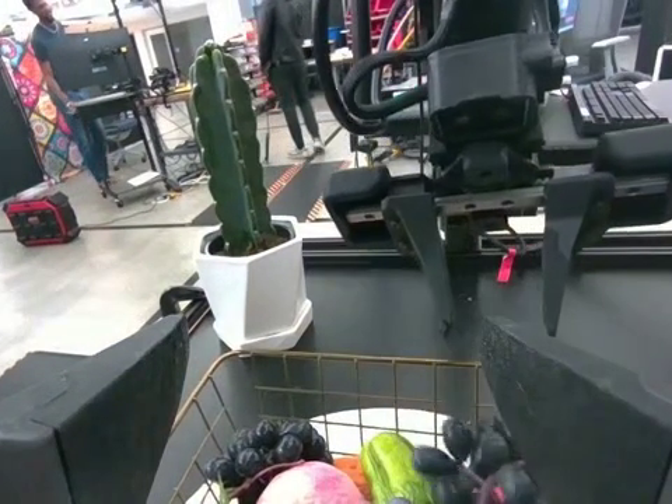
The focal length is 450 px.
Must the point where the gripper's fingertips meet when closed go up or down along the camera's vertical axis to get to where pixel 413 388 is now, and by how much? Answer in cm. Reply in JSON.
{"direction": "down", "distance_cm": 12.3}

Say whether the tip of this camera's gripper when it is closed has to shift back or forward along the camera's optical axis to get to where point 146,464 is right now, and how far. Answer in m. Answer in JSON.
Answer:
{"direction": "back", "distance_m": 0.031}

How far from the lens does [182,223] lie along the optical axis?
3.577 m

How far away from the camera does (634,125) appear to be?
0.939m

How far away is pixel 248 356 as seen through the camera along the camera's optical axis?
556 millimetres

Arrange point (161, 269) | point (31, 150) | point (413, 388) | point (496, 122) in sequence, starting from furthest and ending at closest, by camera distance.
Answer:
point (31, 150)
point (161, 269)
point (413, 388)
point (496, 122)

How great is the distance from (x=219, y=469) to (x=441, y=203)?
9.73 inches

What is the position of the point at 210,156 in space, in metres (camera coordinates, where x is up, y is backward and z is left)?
(0.104, -0.483, 0.137)

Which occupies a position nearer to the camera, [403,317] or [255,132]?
[255,132]

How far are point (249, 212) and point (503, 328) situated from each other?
0.447 m

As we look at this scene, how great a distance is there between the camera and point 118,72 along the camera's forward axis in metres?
4.039

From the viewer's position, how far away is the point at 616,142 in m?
0.236

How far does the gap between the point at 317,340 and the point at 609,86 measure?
3.569 ft

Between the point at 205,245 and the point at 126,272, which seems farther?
the point at 126,272

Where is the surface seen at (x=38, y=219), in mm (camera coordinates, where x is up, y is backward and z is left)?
(265, -3413, 2384)

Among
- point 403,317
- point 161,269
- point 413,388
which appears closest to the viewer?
point 413,388

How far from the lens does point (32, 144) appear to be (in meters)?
4.774

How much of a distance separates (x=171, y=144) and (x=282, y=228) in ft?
15.834

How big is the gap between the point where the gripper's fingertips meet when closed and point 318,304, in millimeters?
545

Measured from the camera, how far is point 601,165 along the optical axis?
0.242m

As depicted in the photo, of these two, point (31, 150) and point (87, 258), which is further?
point (31, 150)

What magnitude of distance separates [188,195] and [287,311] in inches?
154.83

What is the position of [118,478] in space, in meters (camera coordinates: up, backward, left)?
(-0.036, -0.069, 0.035)

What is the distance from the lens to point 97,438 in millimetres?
62

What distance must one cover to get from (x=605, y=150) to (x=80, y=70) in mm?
4612

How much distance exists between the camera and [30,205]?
11.026 ft

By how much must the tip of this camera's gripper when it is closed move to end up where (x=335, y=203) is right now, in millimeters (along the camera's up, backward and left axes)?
(50, -170, 1)
